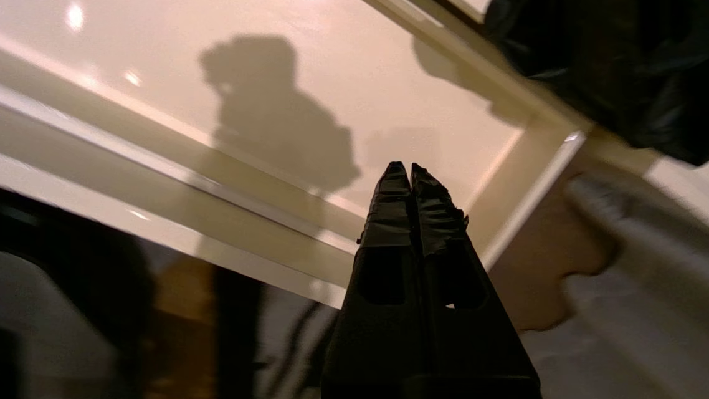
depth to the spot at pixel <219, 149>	36 cm.
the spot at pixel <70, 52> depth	31 cm.
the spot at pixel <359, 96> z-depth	35 cm.
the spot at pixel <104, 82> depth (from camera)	32 cm.
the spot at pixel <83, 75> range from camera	32 cm.
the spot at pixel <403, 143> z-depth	37 cm.
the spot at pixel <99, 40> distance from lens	31 cm.
